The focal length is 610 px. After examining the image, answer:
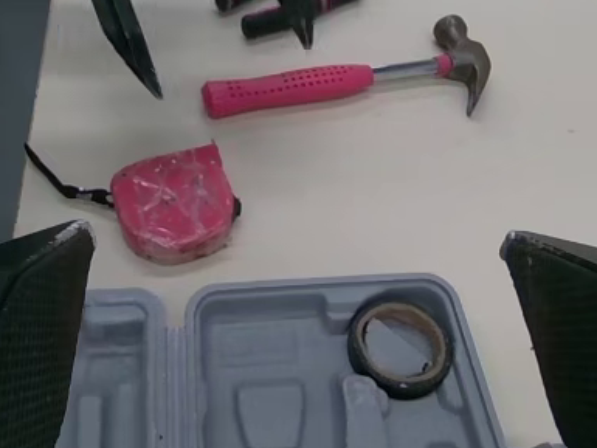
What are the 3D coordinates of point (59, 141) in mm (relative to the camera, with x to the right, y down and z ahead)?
(-134, -46, 329)

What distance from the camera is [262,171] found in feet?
1.07

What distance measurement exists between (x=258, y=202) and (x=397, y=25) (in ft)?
0.57

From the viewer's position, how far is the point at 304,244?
0.30 meters

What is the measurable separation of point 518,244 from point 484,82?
280 mm

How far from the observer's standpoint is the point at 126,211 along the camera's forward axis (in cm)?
28.6

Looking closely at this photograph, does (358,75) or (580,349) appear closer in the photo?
(580,349)

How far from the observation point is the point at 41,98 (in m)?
0.35

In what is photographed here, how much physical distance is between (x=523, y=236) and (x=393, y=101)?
0.27m

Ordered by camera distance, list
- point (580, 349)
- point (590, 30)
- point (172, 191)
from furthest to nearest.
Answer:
point (590, 30) > point (172, 191) > point (580, 349)

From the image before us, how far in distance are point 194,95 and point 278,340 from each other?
0.17 metres

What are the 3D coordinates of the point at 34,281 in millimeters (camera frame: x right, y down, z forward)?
(-34, 7, 75)

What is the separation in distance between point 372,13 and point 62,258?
1.195 ft

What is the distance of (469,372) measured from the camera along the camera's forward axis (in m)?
0.25

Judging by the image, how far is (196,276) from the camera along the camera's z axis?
0.944 ft

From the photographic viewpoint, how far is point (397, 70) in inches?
14.35

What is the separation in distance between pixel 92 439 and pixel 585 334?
0.20m

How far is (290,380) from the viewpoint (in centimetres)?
25.5

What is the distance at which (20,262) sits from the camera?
7.4 cm

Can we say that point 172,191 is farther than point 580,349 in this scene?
Yes

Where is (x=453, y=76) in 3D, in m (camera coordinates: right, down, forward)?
(0.095, -0.090, 0.373)

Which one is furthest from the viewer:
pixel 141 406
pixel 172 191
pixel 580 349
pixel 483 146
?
pixel 483 146

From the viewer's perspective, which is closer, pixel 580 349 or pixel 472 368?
pixel 580 349
